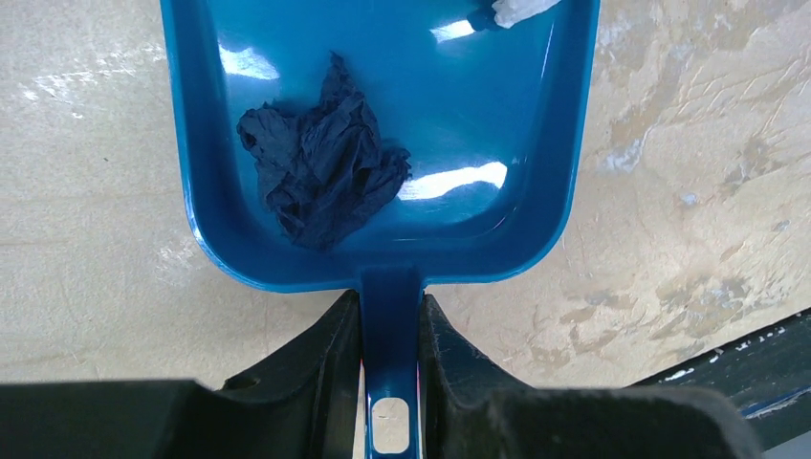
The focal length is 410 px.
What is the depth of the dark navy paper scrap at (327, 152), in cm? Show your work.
Physical size: about 4.5 cm
Edges: (263, 198), (376, 118)
Apparent size = sqrt((376 - 263)^2 + (198 - 118)^2) = 138 px
Distance from the camera = focal length * physical size / apparent size = 410 * 4.5 / 138 = 13.4 cm
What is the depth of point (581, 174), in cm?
16.7
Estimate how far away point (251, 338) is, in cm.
15.9
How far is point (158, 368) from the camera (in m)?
0.154
